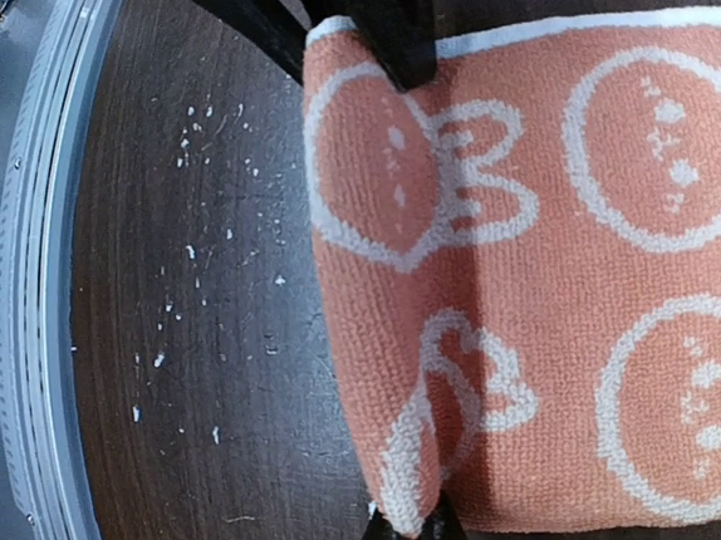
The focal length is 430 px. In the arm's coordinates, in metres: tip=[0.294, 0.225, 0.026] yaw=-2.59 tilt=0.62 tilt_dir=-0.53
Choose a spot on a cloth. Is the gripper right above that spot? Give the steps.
Cloth: at (559, 231)
Going straight down, the gripper lands at: (435, 482)
Gap right in the picture ≈ 0.034 m
Gap up in the picture ≈ 0.063 m
Picture right, in the arm's axes = (cos(yaw), sin(yaw)) = (cos(-2.59), sin(-2.59)) = (-0.852, -0.524)
Picture up, in the arm's axes = (-sin(yaw), cos(yaw)) = (0.524, -0.852)
Move = gap right * picture right + gap up * picture up = 0.034 * (-0.852, -0.524) + 0.063 * (0.524, -0.852) = (0.004, -0.071) m
New position = tip + move = (0.294, 0.225) + (0.004, -0.071) = (0.298, 0.154) m
Length of the move = sqrt(0.004^2 + (-0.071)^2) = 0.071 m
Lined up (within 0.02 m)? 0.071 >= 0.02, so no
